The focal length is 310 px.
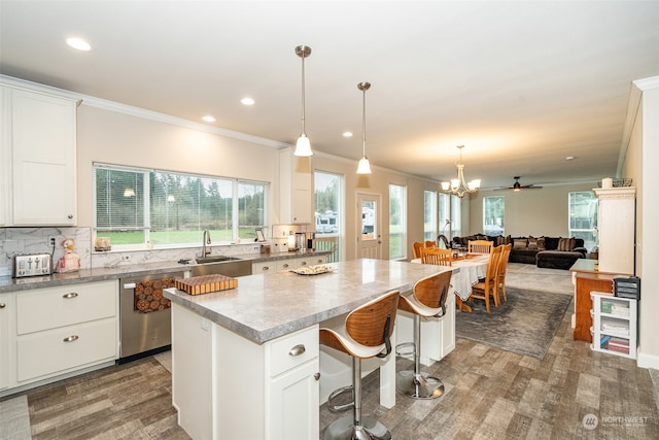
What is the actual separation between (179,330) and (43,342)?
60.1 inches

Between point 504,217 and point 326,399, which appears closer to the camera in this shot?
point 326,399

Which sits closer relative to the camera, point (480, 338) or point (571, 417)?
point (571, 417)

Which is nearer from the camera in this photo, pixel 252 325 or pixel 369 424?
pixel 252 325

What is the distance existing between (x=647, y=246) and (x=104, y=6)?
4659 millimetres

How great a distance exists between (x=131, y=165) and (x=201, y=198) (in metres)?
0.91

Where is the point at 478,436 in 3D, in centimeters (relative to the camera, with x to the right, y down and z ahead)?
(95, 138, 199)

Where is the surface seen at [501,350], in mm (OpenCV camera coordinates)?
(1812, 1374, 3270)

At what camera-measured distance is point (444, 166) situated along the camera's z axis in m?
7.34

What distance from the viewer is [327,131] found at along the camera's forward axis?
177 inches

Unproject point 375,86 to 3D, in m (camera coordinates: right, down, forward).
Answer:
(0.44, -1.28, 2.98)

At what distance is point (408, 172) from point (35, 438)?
309 inches

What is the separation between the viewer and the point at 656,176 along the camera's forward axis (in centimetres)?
283

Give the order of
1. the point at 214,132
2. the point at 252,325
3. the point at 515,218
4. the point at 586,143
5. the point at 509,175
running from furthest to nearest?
the point at 515,218
the point at 509,175
the point at 586,143
the point at 214,132
the point at 252,325

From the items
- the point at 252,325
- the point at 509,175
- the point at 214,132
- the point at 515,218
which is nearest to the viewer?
the point at 252,325

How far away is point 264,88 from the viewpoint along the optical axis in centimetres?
303

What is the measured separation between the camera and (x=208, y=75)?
2758 millimetres

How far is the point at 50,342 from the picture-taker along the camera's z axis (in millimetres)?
2586

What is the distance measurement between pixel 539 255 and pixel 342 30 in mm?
9214

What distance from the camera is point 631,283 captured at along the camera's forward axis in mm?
3010

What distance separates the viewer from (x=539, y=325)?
4027mm

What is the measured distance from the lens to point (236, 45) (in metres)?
2.29

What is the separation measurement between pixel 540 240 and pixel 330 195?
7.58 meters
